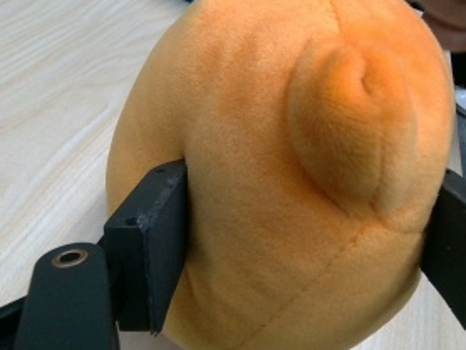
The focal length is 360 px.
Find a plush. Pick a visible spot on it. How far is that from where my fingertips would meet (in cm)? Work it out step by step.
Where the fingertips would meet: pixel (298, 181), depth ≈ 11.2 cm
Plush: pixel (290, 94), depth ≈ 7.2 cm
Ahead = object depth - fingertip depth = 7.2 - 11.2 = -4.0 cm
Right of the fingertips ≈ -0.5 cm
Down from the fingertips ≈ -2.0 cm
Total distance = √(ahead² + right² + down²) = √((-4.0)² + (-0.5)² + (-2.0)²) = 4.5 cm
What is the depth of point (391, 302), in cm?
8.1
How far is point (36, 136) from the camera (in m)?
0.192
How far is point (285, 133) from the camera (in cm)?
7.3
